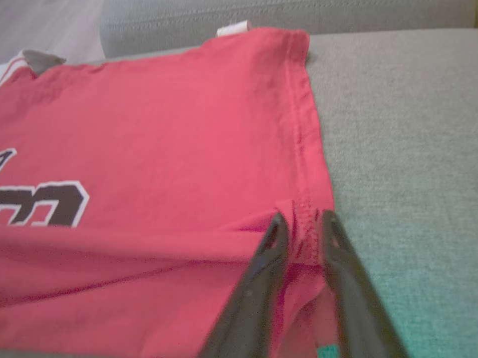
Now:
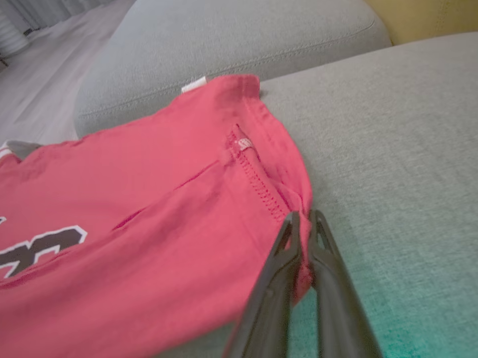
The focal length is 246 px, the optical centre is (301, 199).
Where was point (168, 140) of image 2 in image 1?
[193, 99]
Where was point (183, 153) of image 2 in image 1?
[207, 124]
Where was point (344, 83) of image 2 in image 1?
[409, 72]
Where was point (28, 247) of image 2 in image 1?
[32, 194]
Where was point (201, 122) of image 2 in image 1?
[232, 88]
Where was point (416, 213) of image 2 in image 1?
[444, 277]
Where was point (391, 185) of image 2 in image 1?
[427, 233]
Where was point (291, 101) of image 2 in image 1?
[341, 81]
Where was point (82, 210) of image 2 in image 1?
[92, 165]
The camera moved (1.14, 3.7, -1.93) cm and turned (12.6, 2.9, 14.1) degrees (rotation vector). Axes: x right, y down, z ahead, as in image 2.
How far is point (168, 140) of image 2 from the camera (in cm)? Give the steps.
Same point in image 1: (193, 99)
Lens distortion: small
With the camera's turn undone = (193, 99) rotated by (-12.6, -2.9, -14.1) degrees = (170, 185)
Parallax in y = 185 - 140 = 45 px
Pixels from centre = 185 - 199 = -14 px
Depth = (focal length * move down - pixels from centre * move ahead) / parallax = (246 * 3.7 - (-14) * (-1.93)) / 45 = (910.2 - 27.02) / 45 = 883.18 / 45 = 19.6 cm
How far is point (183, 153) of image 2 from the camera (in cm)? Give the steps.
Same point in image 1: (207, 124)
Lens distortion: small
With the camera's turn undone = (207, 124) rotated by (-12.6, -2.9, -14.1) degrees = (187, 205)
Parallax in y = 205 - 153 = 52 px
Pixels from centre = 205 - 199 = 6 px
Depth = (focal length * move down - pixels from centre * move ahead) / parallax = (246 * 3.7 - 6 * (-1.93)) / 52 = (910.2 - (-11.58)) / 52 = 921.78 / 52 = 17.7 cm
